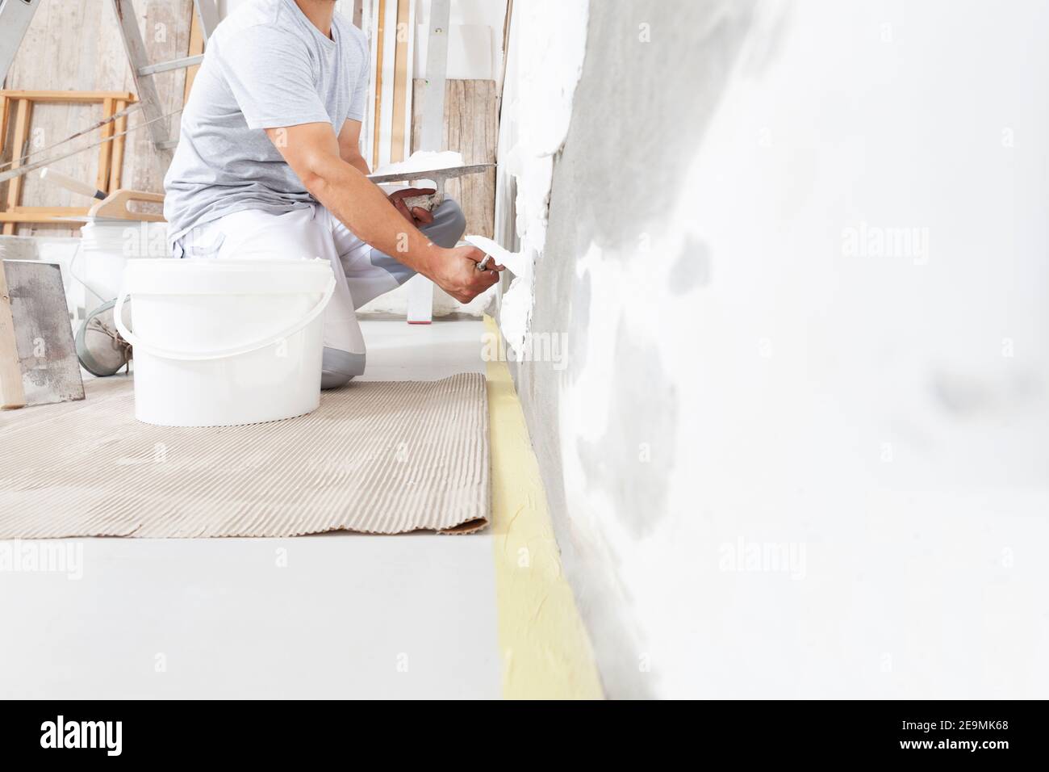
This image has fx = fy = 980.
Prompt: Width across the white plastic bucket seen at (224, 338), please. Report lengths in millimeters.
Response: 297 millimeters

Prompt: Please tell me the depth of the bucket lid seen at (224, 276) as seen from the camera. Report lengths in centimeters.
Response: 151.1 centimeters

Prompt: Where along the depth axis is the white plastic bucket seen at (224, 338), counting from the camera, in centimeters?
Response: 152.9 centimeters

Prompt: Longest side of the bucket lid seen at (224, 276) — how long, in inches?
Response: 12.5 inches

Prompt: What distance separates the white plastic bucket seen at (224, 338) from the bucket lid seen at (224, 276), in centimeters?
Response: 9.7 centimeters

